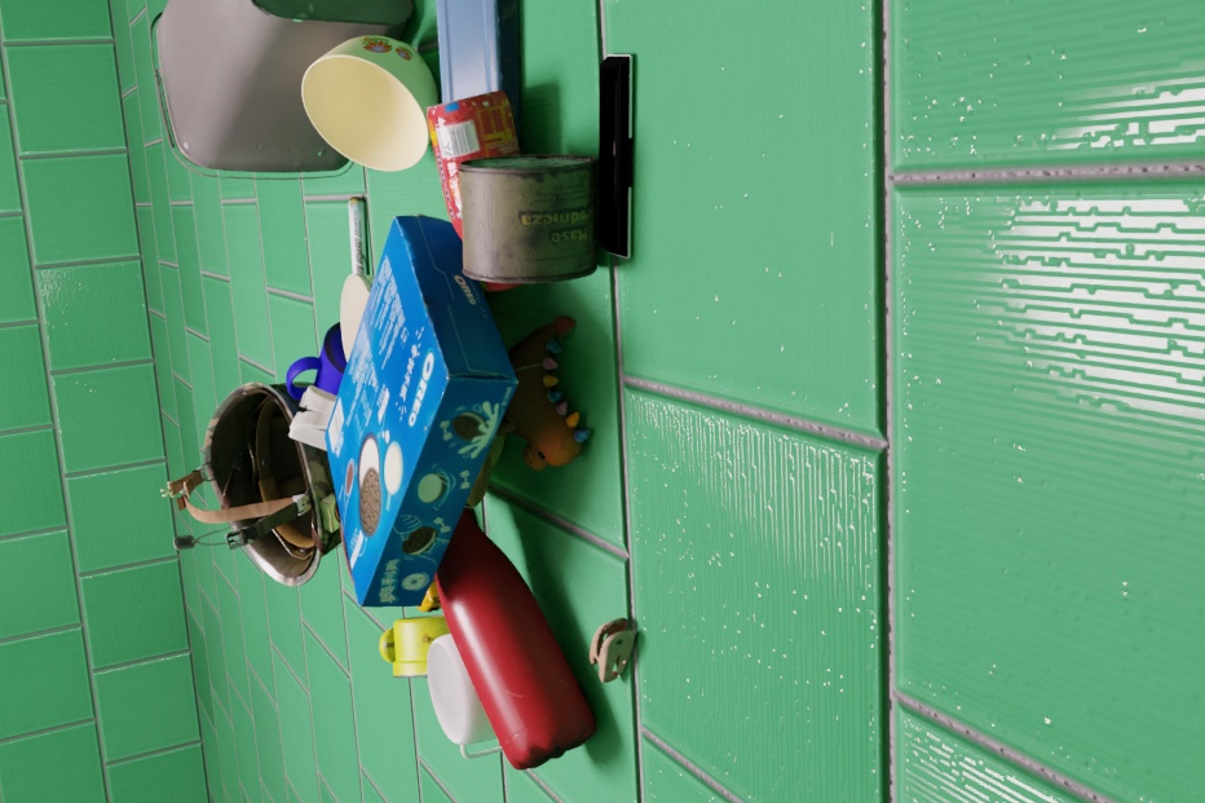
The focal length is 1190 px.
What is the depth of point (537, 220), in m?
0.74
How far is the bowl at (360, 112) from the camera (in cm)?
100.9
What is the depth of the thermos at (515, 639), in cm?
93.4
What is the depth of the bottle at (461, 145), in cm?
84.7
